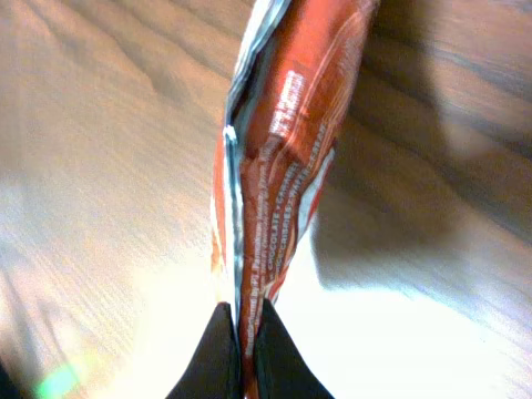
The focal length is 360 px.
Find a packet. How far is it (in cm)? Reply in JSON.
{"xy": [292, 84], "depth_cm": 7.3}
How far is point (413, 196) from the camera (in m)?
0.105
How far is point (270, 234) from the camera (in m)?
0.074
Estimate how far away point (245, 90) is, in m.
0.072
